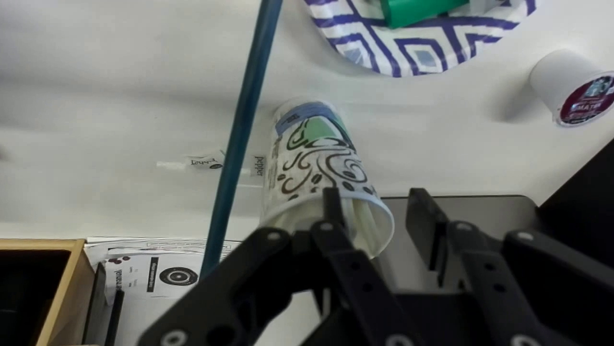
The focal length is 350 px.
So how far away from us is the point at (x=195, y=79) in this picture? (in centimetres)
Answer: 25 cm
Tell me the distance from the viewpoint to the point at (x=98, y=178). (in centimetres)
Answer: 31 cm
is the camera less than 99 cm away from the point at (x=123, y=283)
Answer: yes
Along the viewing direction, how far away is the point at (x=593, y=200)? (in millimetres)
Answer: 366 mm
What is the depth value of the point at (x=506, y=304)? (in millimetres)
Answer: 81 mm
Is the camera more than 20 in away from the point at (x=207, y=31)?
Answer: no
